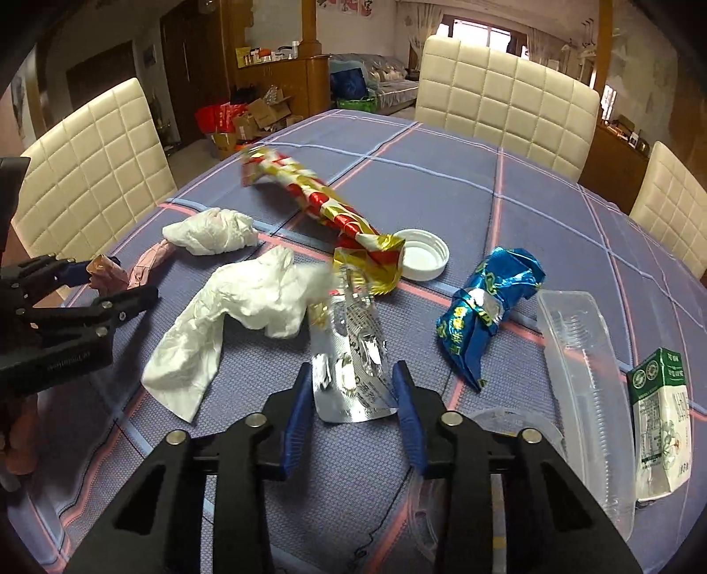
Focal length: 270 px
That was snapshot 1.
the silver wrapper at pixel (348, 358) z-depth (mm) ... 118
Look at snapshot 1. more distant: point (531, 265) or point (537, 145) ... point (537, 145)
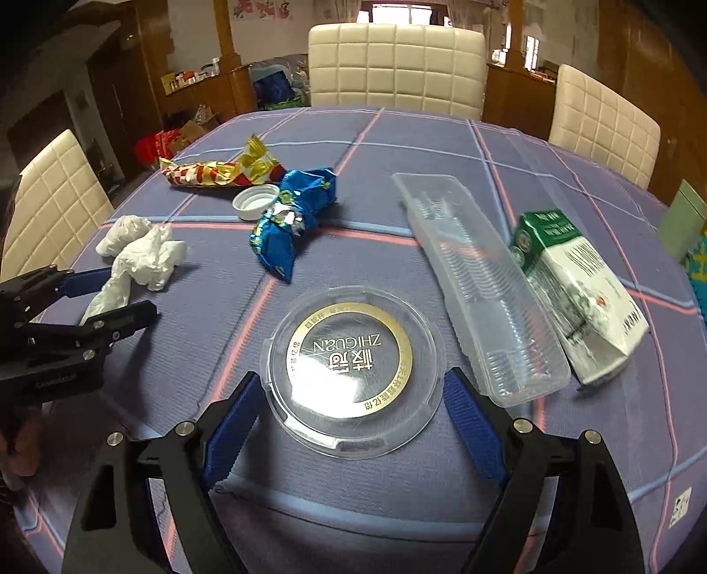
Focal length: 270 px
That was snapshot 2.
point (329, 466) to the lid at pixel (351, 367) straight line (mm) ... 47
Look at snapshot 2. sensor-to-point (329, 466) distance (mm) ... 99
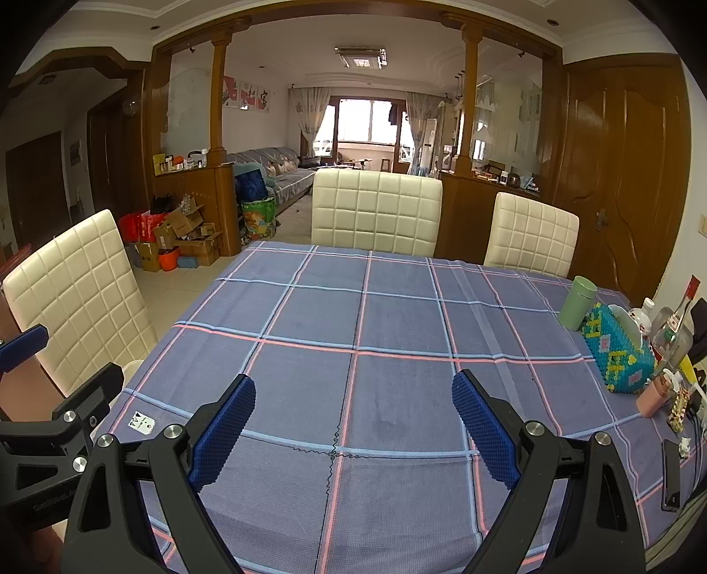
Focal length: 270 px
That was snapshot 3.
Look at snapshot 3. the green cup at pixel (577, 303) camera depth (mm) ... 448
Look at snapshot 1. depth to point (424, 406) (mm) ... 87
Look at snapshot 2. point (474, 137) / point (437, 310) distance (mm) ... 318
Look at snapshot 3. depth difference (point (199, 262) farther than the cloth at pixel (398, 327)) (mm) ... 1716
